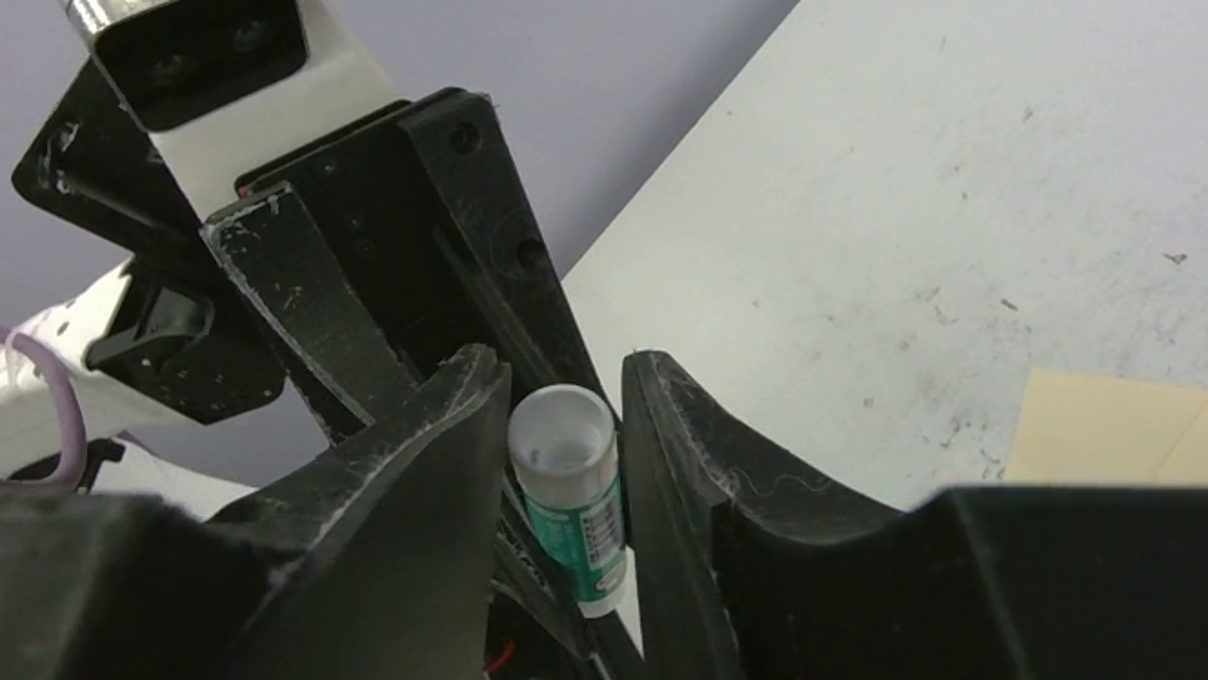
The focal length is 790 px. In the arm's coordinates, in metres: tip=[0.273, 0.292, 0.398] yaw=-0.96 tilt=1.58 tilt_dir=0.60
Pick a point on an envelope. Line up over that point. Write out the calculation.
Envelope: pixel (1114, 431)
Going straight down, the gripper lands at: (568, 367)
Gap right in the picture ≈ 0.060 m
Gap up in the picture ≈ 0.130 m, ignoring height (the point only appears below the landing spot because of the viewpoint)
Picture right, in the arm's axes = (cos(yaw), sin(yaw)) = (cos(-0.96), sin(-0.96)) = (0.574, -0.819)
Picture up, in the arm's axes = (-sin(yaw), cos(yaw)) = (0.819, 0.574)
Move = gap right * picture right + gap up * picture up = 0.060 * (0.574, -0.819) + 0.130 * (0.819, 0.574) = (0.141, 0.025) m
New position = tip + move = (0.273, 0.292) + (0.141, 0.025) = (0.414, 0.317) m
Length of the move = sqrt(0.141^2 + 0.025^2) = 0.143 m
Lined up to begin with (within 0.02 m)? 0.143 >= 0.02, so no
